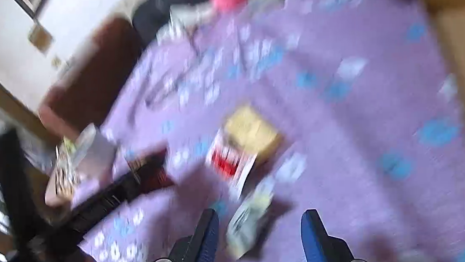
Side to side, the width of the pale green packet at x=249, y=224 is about 2.6 centimetres.
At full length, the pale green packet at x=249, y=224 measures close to 7.1 centimetres.
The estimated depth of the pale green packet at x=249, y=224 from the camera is 18.6 centimetres.
